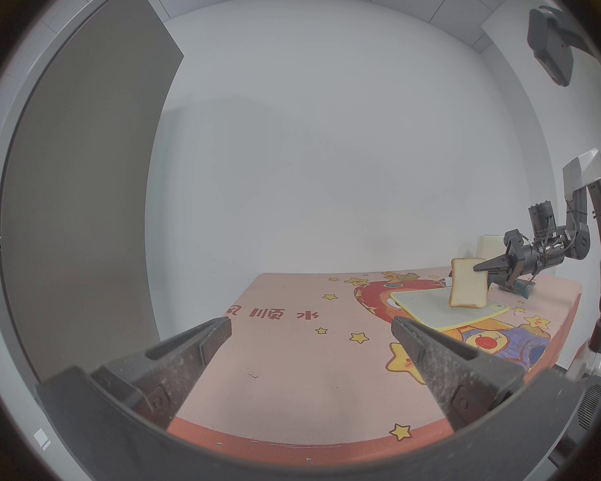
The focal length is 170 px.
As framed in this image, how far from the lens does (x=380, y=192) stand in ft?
2.131

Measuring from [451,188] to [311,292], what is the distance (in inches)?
33.20

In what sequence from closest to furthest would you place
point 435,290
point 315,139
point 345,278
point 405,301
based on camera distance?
point 405,301
point 435,290
point 345,278
point 315,139

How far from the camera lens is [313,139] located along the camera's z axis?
63.4cm

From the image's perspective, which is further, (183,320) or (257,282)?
(183,320)

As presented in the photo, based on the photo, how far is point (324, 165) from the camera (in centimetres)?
64.1

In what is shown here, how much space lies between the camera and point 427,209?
0.656 metres

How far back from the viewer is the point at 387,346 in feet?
0.701

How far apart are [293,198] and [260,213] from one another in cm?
13.9

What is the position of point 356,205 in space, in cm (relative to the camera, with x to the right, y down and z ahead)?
(22.1, -13.6, 65.1)

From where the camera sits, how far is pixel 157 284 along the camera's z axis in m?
0.651

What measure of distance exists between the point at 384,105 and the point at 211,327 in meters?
0.983

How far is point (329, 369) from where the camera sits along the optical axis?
182mm

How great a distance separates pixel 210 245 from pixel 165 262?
9.72 inches

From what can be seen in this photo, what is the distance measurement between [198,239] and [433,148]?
3.794 ft

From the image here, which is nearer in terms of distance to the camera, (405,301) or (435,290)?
(405,301)

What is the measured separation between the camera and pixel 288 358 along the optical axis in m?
0.204

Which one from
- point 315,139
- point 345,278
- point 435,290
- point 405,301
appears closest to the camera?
point 405,301

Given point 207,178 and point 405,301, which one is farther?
point 207,178

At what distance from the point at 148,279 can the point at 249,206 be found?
619 millimetres

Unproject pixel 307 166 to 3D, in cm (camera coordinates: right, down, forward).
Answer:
(2.6, -29.1, 64.0)

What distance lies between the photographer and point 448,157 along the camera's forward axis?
2.107ft

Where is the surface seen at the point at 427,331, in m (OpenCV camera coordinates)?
(0.064, 0.047, 0.069)
